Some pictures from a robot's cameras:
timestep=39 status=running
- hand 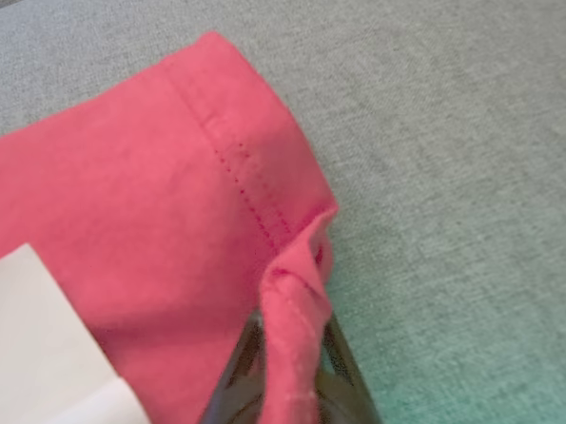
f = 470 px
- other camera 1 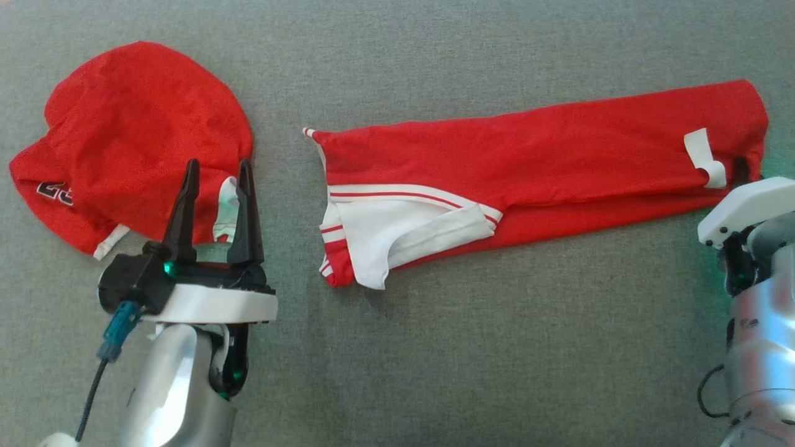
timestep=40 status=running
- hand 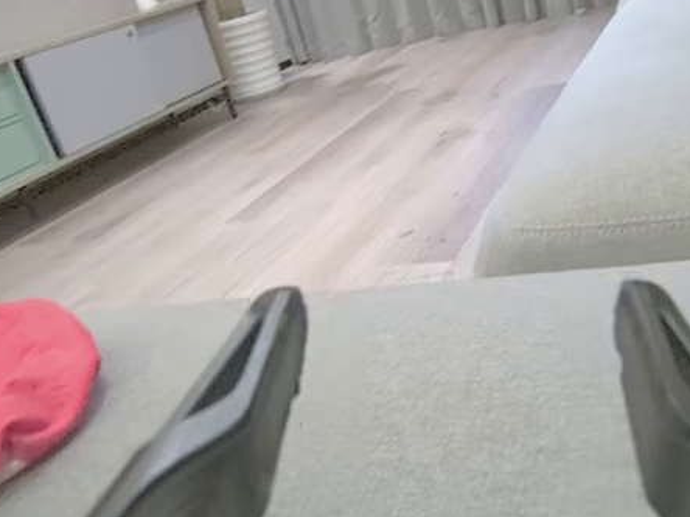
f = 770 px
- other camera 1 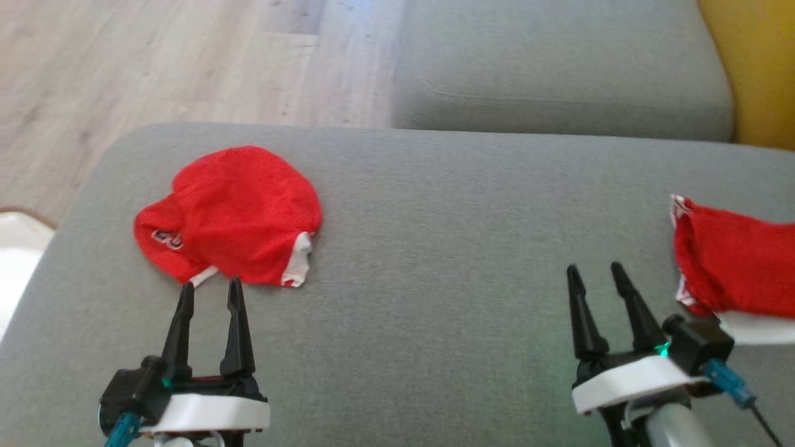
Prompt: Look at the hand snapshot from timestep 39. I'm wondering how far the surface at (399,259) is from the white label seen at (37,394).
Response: Looks like 8.1 centimeters.

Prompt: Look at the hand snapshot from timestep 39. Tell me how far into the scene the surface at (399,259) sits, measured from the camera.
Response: Depth: 10.8 centimeters.

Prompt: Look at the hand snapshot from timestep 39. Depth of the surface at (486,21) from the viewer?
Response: Maybe 15.9 centimeters.

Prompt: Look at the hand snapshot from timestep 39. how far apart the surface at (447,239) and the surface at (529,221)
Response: Just about 2.0 centimeters.

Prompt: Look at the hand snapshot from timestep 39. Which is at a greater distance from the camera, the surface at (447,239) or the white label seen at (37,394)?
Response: Looks like the surface at (447,239).

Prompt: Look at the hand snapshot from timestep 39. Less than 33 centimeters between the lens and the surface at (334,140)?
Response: Yes.

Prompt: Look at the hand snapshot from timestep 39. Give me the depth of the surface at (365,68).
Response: Looks like 15.0 centimeters.

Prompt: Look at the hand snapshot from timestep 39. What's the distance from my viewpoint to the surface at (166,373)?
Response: The camera is 9.4 centimeters from the surface at (166,373).

